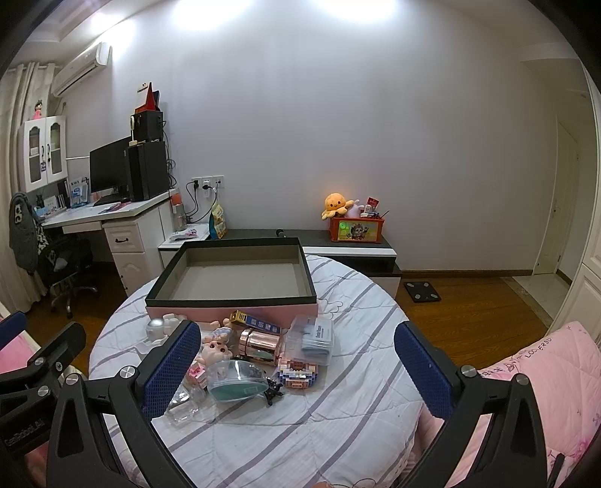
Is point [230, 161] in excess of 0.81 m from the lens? Yes.
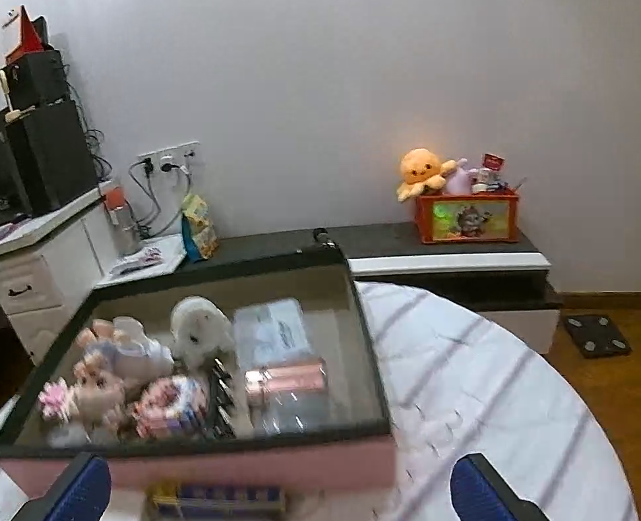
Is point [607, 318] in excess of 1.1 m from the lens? Yes.
